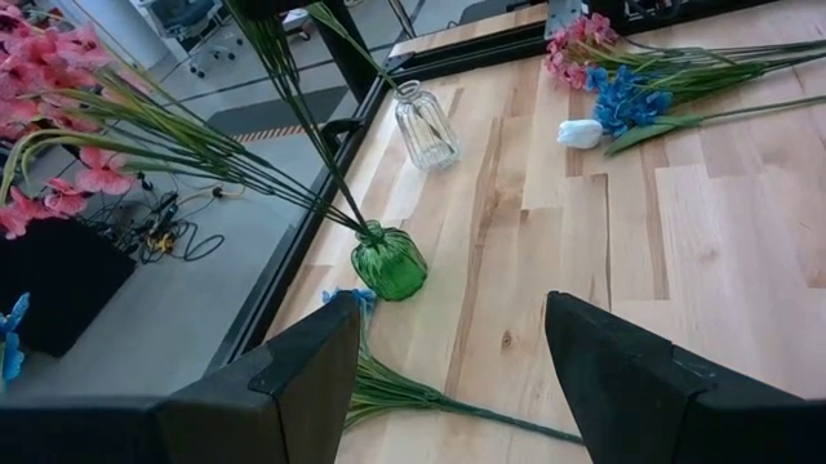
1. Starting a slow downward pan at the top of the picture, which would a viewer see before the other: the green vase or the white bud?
the white bud
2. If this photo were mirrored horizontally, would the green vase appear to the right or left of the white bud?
right
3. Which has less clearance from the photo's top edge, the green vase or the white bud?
the white bud
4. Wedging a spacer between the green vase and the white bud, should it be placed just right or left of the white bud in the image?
left
